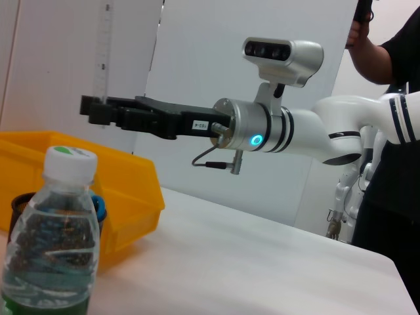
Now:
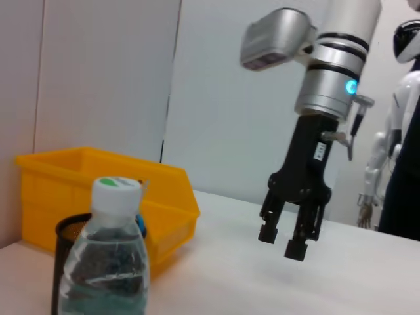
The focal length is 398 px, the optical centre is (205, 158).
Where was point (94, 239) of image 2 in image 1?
[42, 210]
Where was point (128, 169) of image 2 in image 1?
hidden
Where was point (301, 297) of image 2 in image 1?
[258, 296]
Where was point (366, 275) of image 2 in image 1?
[325, 280]
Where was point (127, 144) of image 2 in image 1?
[99, 135]
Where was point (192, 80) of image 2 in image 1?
[171, 77]
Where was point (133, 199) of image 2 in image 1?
[88, 170]
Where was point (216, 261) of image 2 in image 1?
[178, 256]
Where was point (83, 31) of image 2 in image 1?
[61, 13]
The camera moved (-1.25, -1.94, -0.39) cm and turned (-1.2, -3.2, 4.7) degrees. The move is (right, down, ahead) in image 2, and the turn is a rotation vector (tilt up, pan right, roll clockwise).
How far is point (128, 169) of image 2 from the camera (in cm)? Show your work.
In image 1: hidden, so can't triangulate
Depth by eye ≈ 61.4 cm
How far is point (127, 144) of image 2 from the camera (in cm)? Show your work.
In image 1: (99, 135)
Lens distortion: small
Without the rotation = (99, 135) rotated by (1.2, 3.2, -4.7) degrees = (121, 135)
Parallax in y = 135 - 144 = -9 px, too small to triangulate
Depth by eye ≈ 80.1 cm
